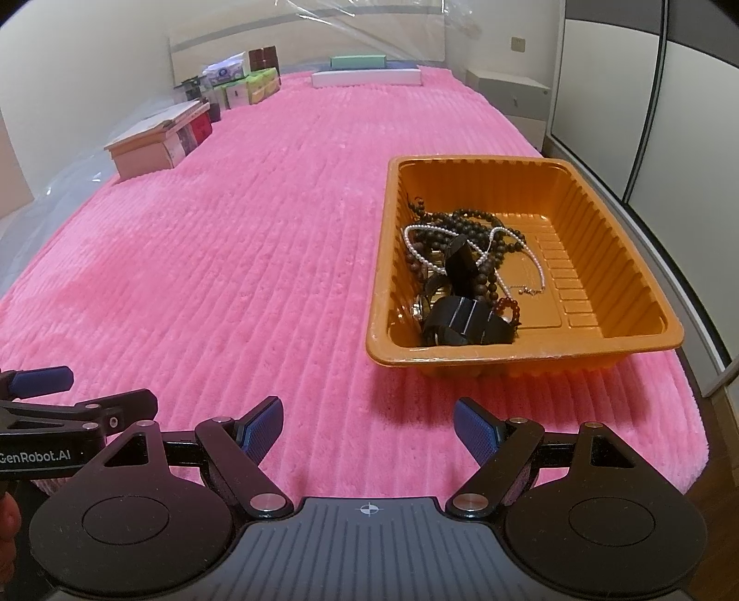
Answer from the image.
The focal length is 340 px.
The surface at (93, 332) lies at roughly 0.277 meters from the camera.
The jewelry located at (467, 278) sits 0.232 meters from the camera.
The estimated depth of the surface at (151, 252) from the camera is 0.365 meters.
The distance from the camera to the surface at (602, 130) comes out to 1.158 meters.
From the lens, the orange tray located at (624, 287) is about 0.214 meters away.
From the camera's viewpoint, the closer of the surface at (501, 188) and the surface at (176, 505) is the surface at (176, 505).
